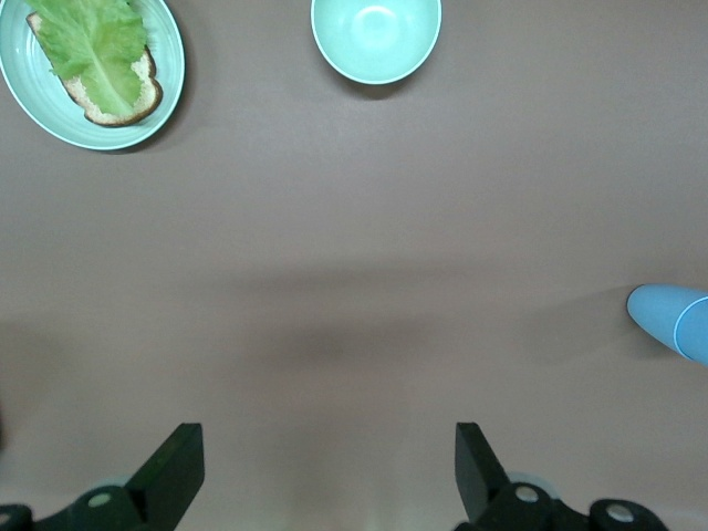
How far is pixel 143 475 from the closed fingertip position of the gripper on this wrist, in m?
0.068

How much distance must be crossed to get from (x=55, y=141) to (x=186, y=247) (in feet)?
0.632

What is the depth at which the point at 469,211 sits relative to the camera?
0.537 meters

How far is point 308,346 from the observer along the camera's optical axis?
0.572 metres

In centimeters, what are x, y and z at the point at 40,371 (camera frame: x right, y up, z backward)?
(-42.5, -13.5, -56.9)

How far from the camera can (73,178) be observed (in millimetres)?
514

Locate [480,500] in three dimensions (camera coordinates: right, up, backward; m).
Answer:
(0.034, -0.064, -0.118)

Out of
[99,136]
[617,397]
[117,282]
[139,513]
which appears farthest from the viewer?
[617,397]

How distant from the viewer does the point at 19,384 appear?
0.573 m

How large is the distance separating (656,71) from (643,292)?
26.8 centimetres

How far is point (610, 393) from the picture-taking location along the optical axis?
0.602 meters

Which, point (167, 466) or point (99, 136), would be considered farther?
point (99, 136)

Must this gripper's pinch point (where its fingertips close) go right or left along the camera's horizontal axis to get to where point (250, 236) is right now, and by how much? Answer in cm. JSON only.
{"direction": "left", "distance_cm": 12.3}

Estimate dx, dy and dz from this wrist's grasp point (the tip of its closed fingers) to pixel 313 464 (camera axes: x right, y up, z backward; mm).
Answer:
(-53, -216, -450)

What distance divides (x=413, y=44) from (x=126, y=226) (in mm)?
403

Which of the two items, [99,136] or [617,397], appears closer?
[99,136]

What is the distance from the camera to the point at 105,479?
0.610 meters

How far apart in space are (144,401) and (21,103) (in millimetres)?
389

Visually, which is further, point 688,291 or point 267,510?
point 267,510

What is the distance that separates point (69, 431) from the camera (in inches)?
23.26

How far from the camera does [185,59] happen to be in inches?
19.22

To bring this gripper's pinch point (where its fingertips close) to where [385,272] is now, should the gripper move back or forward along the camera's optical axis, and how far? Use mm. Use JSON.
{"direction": "forward", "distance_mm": 388}

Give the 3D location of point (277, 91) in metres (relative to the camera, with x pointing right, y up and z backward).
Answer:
(-0.094, 0.209, -0.499)

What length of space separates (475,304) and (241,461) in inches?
15.59

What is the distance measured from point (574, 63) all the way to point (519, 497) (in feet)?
1.782

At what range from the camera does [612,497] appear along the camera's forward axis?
25.25 inches

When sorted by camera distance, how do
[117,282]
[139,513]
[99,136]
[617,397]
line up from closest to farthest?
[139,513] < [99,136] < [117,282] < [617,397]
